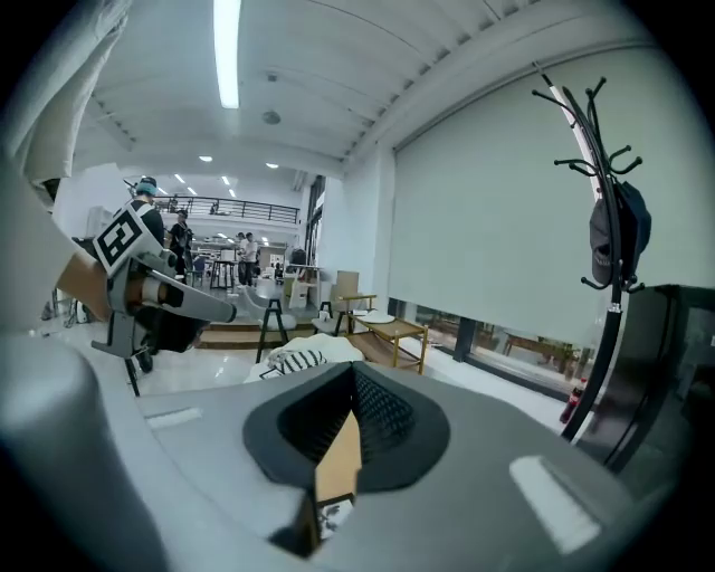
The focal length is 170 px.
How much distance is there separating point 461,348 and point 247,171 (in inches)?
312.59

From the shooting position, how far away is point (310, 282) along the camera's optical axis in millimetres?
3075

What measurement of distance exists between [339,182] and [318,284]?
205.3 cm

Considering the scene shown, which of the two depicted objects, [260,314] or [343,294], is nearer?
[260,314]

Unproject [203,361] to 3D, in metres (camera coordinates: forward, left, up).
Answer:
(1.367, 1.586, -0.914)

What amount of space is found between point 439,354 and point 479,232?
3.386ft

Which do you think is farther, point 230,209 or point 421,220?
point 230,209

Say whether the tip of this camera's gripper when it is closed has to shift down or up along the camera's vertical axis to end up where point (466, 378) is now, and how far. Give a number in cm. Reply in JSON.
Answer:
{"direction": "down", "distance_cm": 63.7}

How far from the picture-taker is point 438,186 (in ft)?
4.435

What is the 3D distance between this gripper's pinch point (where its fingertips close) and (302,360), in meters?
1.290

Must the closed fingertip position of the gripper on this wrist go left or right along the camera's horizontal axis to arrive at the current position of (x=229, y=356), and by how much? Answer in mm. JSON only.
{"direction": "left", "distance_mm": 1380}

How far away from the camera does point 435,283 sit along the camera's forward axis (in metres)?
1.379

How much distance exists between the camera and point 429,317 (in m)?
1.599

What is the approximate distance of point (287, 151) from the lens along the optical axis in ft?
7.746

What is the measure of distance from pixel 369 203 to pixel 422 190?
2.334 ft

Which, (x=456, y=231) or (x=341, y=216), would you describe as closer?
(x=456, y=231)

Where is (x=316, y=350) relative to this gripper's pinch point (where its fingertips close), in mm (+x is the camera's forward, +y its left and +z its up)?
(1197, 270, -547)

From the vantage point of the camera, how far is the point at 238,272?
4.559m

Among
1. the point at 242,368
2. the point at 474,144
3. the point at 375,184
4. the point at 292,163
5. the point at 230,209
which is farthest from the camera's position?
the point at 230,209

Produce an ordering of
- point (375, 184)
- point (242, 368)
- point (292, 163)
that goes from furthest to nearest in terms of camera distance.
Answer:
1. point (292, 163)
2. point (375, 184)
3. point (242, 368)

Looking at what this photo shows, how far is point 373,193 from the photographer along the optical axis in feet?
6.390

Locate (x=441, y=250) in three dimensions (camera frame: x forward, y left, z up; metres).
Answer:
(1.331, -0.781, 0.226)

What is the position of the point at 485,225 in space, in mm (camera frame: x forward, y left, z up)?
(987, -961, 371)

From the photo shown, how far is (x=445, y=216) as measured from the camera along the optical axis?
4.266 ft

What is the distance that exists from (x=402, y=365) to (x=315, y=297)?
7.739ft

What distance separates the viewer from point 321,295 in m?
3.008

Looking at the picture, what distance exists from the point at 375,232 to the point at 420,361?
1383 mm
